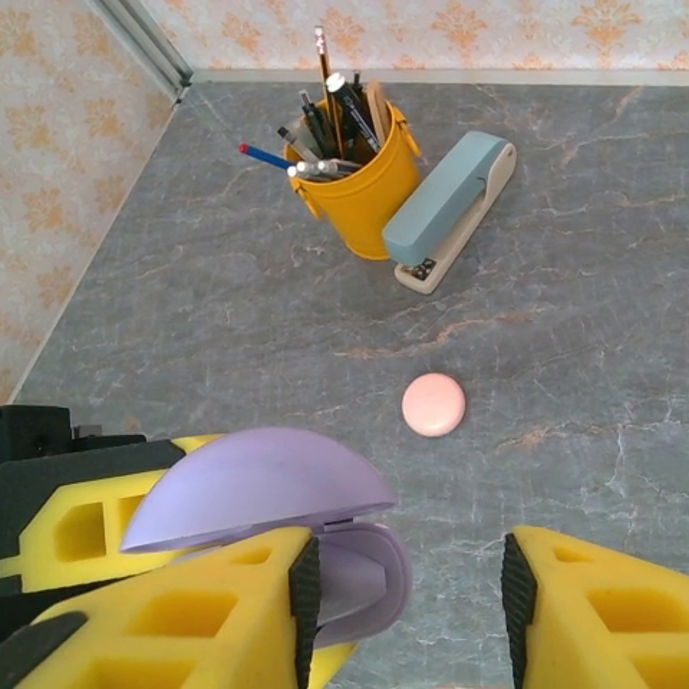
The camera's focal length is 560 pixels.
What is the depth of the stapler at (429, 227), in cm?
47.6
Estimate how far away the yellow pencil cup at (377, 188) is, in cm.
47.5
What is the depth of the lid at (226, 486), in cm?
9.4
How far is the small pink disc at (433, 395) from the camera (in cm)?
42.9
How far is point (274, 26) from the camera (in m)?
0.652
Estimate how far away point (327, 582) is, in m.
0.096
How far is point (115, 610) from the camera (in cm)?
6.3
